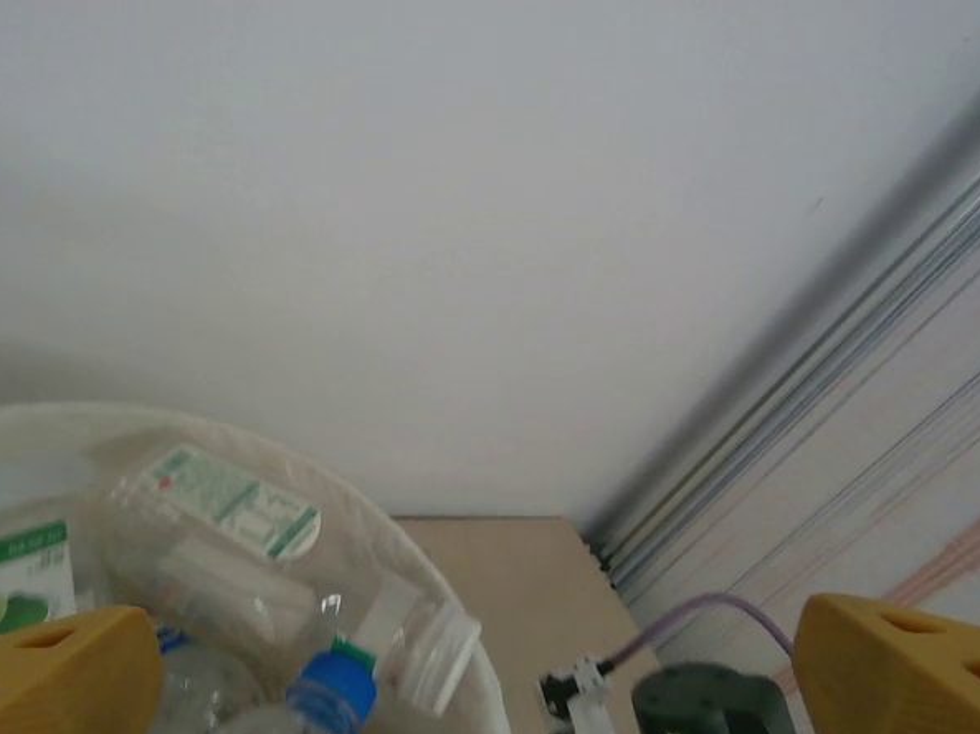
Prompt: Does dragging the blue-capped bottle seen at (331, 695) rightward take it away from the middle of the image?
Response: no

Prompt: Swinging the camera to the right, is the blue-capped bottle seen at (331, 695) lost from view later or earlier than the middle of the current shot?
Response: earlier

